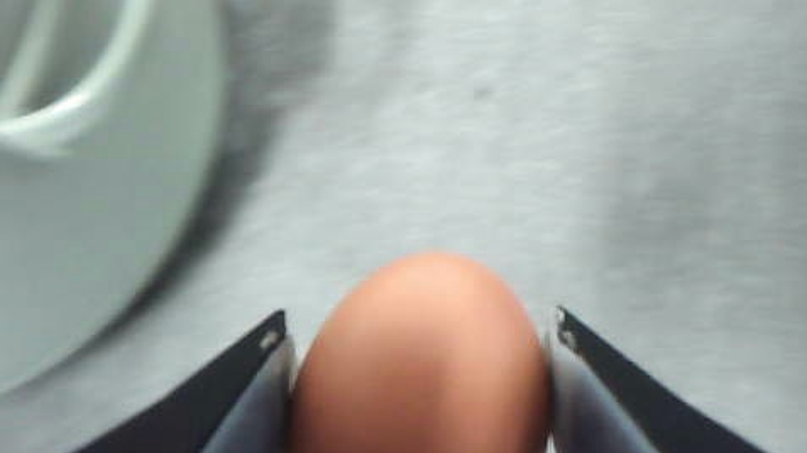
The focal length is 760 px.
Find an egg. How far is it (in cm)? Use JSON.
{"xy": [418, 414], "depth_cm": 10.5}
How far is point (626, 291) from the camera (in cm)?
26.7
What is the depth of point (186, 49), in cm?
26.1
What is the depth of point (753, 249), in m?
0.261
